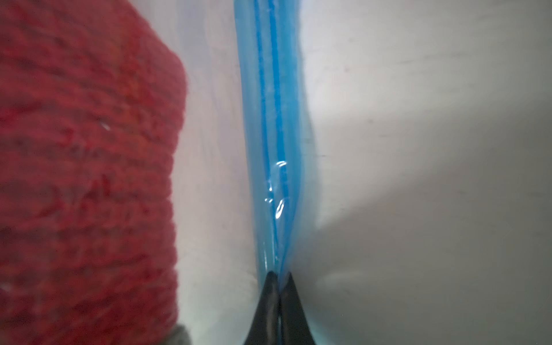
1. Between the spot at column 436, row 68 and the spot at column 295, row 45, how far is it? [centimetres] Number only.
4.9
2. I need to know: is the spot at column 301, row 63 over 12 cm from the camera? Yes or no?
no
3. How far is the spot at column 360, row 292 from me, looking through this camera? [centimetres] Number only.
7.1
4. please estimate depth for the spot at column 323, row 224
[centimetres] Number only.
7.7
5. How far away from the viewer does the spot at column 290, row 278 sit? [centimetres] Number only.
8.4
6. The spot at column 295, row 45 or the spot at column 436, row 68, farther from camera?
spot at column 295, row 45
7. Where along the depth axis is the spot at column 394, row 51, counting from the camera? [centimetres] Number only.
6.3
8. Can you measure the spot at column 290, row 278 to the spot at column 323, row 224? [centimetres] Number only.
2.7
